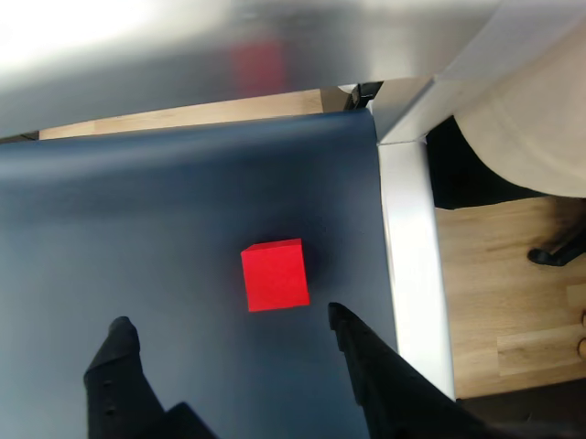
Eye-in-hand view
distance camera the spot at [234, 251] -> 0.163 m
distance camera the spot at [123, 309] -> 0.163 m
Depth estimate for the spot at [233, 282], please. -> 0.163 m
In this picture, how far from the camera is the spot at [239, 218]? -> 0.163 m
